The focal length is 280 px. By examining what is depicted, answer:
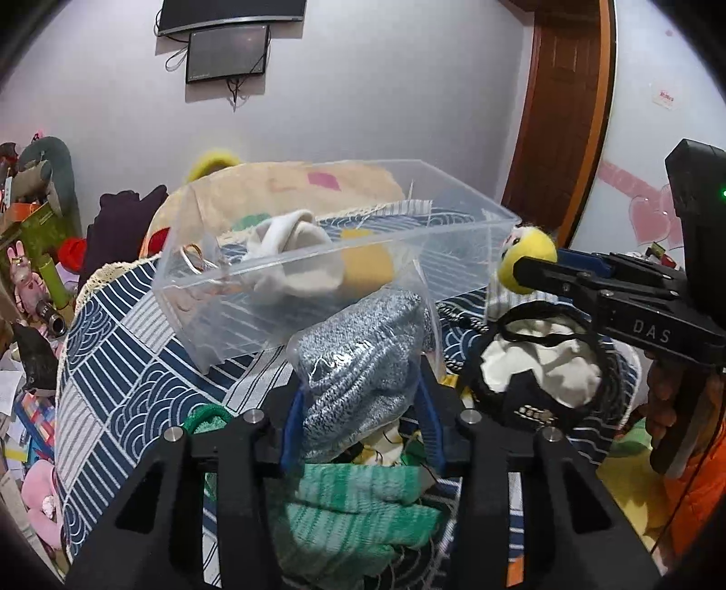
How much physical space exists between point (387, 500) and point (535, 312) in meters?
0.169

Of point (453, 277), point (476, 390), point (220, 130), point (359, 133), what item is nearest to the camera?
point (476, 390)

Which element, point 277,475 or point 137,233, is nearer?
point 277,475

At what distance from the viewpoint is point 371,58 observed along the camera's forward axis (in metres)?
1.142

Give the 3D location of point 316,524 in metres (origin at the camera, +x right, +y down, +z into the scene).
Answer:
(-0.017, 0.081, 0.072)

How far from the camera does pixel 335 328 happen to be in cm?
10.9

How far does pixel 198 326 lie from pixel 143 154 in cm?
152.1

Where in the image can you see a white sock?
(295,245)

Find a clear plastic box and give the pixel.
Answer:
(318,272)

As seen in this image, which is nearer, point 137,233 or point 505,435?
point 505,435

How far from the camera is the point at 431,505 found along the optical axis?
10.9 cm

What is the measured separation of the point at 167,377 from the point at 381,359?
15.6 centimetres

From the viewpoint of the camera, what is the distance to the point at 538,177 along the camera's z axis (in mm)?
1705

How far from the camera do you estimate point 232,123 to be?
110.9 cm

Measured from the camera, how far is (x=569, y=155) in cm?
138.0

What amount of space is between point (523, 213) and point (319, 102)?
5.680 ft

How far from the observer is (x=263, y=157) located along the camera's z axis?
4.273 feet

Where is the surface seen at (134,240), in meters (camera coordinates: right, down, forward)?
(-0.534, -0.124, 0.480)

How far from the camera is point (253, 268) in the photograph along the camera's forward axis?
12.9 centimetres

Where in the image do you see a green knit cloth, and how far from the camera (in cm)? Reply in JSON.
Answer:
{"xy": [359, 508], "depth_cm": 7.6}

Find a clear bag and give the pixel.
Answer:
(363, 363)
